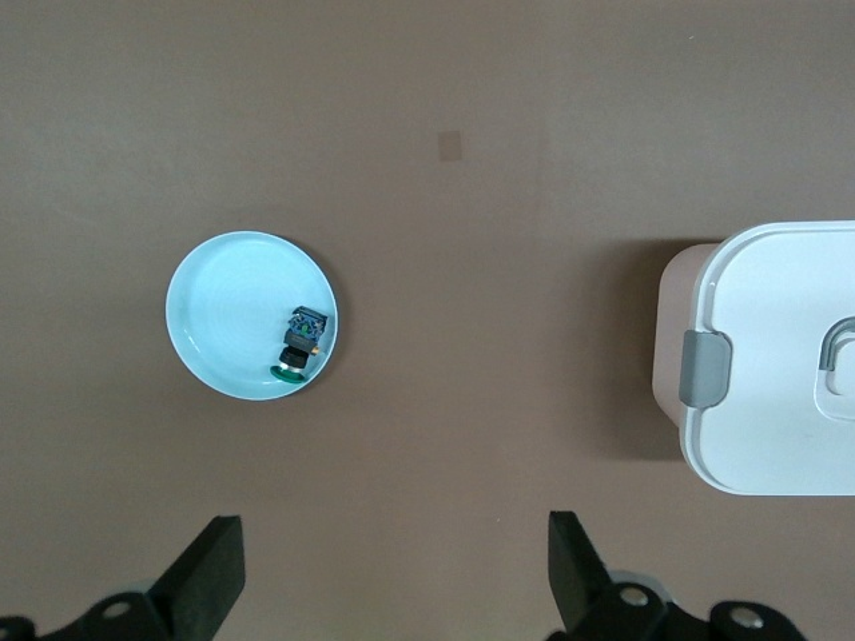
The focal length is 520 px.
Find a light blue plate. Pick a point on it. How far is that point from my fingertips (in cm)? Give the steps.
Where the fingertips would meet: pixel (399, 521), depth ~ 16.4 cm
Light blue plate: pixel (235, 290), depth ~ 56.4 cm
Ahead = object depth - fingertip depth = 56.4 - 16.4 = 40.0 cm
Right of the fingertips ~ -20.4 cm
Down from the fingertips ~ -10.1 cm
Distance = sqrt(ahead**2 + right**2 + down**2) = sqrt(40.0**2 + (-20.4)**2 + (-10.1)**2) = 46.0 cm
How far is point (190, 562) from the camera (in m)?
0.121
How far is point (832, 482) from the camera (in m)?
0.441
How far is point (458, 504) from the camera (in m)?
0.616
